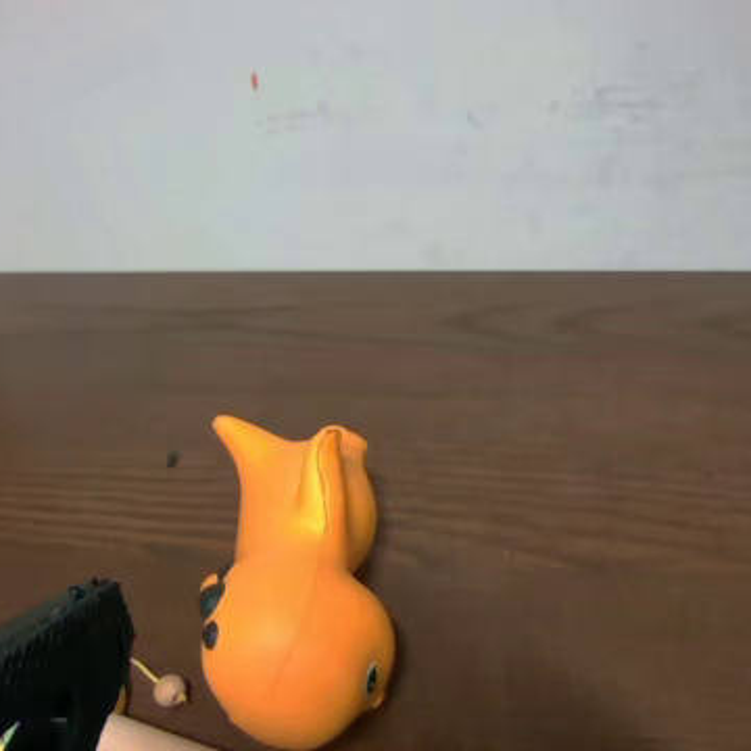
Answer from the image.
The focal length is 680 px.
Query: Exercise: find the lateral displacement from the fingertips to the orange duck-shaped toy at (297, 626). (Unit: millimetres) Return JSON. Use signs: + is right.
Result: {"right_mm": -46}
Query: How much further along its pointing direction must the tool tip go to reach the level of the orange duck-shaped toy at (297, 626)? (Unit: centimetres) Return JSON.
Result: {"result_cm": 9.2}
